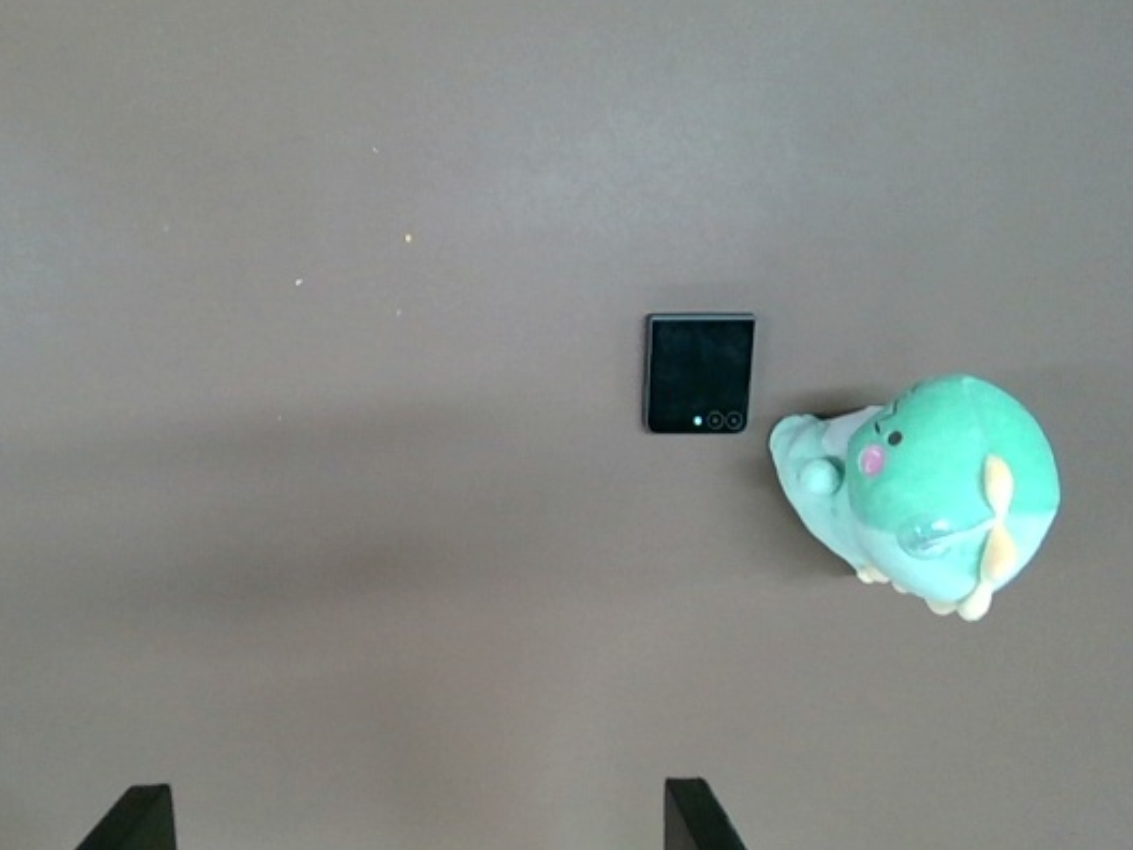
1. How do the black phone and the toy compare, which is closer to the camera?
the toy
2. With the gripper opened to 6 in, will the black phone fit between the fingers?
yes
